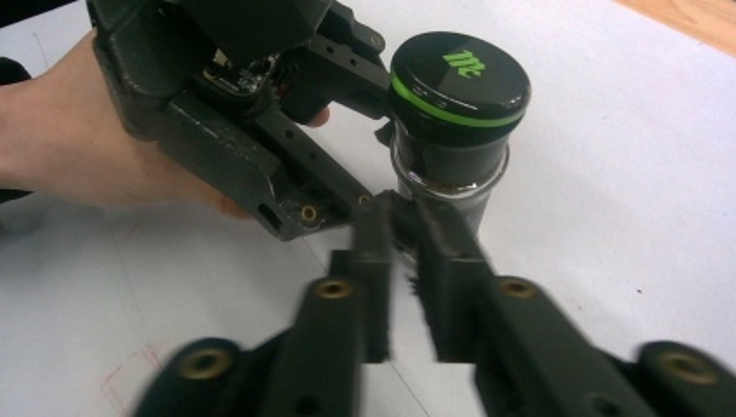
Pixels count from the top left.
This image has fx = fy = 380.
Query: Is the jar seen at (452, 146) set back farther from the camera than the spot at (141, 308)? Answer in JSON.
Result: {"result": false}
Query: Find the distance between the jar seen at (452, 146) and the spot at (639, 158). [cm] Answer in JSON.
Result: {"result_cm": 17.4}
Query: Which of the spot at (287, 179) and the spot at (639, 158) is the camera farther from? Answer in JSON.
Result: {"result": "spot at (639, 158)"}
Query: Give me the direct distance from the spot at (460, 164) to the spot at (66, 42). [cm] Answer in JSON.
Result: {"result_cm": 37.0}
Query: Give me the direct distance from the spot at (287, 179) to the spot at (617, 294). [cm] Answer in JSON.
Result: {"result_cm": 16.7}
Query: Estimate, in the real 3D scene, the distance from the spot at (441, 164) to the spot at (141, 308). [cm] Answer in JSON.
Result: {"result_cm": 17.6}
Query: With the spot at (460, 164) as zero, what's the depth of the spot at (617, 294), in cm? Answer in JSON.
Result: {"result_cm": 6.7}
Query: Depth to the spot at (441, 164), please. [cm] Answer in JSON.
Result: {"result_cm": 11.5}
